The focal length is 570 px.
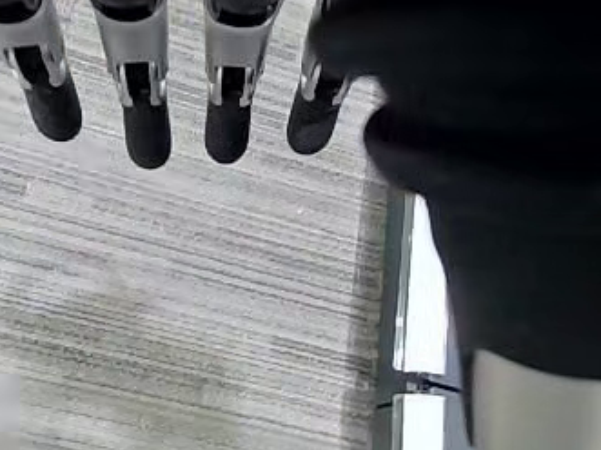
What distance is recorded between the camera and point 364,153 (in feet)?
2.329

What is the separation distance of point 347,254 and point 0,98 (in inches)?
16.28

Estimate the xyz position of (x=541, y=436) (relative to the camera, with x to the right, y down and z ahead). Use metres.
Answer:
(0.029, 0.026, 0.073)

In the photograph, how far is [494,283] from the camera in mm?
68

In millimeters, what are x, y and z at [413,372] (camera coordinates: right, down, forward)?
(90, 122, 481)

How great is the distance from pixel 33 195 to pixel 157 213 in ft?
0.418

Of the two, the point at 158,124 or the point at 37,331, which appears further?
the point at 37,331

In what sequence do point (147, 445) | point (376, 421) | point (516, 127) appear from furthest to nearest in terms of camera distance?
1. point (376, 421)
2. point (147, 445)
3. point (516, 127)

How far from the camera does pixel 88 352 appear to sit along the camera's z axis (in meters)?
0.511

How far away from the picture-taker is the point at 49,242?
53.7 centimetres

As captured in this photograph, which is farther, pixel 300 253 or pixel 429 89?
pixel 300 253

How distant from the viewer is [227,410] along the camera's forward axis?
538 millimetres

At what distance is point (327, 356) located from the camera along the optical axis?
59.6cm

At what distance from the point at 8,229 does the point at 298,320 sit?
0.311m

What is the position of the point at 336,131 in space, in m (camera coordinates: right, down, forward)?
(0.041, -0.112, 0.709)

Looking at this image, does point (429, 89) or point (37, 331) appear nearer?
point (429, 89)

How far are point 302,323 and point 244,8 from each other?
1.613 ft

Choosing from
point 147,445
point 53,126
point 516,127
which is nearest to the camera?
point 516,127

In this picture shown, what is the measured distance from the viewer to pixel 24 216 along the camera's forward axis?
0.537 m

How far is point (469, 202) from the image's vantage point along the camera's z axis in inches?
2.53

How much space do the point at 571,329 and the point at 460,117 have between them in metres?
0.026

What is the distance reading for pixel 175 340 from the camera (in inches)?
21.48

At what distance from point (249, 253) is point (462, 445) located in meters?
0.272
